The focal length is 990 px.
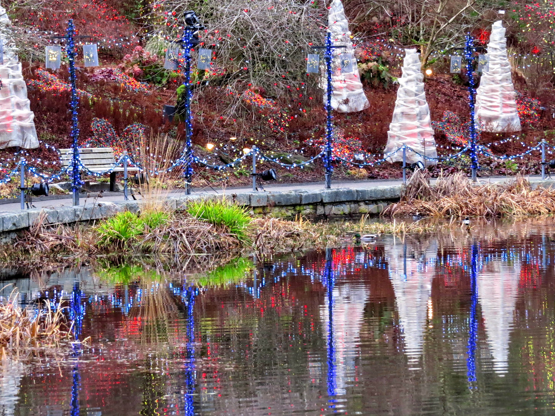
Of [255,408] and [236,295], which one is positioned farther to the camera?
[236,295]

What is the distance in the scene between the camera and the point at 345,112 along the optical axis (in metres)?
23.9

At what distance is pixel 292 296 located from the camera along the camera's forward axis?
867 cm

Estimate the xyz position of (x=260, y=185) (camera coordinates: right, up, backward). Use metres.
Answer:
(-0.30, 0.39, -17.18)

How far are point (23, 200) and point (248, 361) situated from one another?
7.69 meters

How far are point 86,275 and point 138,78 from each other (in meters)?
14.5

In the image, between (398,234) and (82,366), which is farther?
(398,234)

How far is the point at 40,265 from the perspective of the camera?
432 inches

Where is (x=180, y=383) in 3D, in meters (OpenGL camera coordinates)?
(-0.56, -1.01, -5.68)

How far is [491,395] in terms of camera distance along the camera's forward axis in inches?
209

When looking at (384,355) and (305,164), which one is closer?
(384,355)

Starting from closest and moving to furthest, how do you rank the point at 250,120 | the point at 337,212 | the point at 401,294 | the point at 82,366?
1. the point at 82,366
2. the point at 401,294
3. the point at 337,212
4. the point at 250,120

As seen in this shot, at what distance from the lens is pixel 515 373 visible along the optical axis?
5.79 meters

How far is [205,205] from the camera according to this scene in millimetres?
12203

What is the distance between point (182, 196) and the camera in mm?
14123

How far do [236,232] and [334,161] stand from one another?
31.0 feet

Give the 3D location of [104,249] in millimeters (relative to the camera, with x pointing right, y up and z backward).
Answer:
(-2077, -501, -11780)

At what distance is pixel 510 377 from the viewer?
569 cm

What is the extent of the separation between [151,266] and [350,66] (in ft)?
26.6

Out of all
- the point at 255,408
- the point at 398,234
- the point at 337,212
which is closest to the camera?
the point at 255,408

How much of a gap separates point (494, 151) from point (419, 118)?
9.45ft

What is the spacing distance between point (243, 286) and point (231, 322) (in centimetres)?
181

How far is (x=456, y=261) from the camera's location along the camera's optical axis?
10714mm
